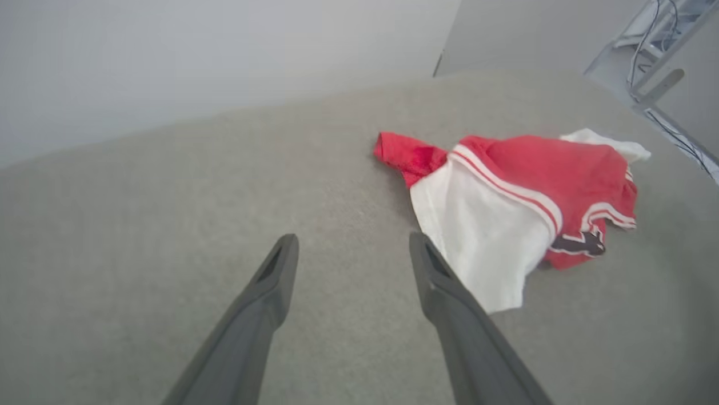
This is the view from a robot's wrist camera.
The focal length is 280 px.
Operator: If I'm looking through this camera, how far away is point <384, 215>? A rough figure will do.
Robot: About 10 in.
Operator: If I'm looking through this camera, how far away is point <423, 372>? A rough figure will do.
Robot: About 8 in.
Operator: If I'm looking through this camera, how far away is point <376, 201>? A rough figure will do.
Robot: About 11 in.
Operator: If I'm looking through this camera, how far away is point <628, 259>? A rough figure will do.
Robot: About 12 in.
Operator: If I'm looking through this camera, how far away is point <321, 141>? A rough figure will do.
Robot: About 12 in.
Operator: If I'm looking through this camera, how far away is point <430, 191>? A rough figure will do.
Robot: About 10 in.
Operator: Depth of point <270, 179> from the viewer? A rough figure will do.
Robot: About 10 in.
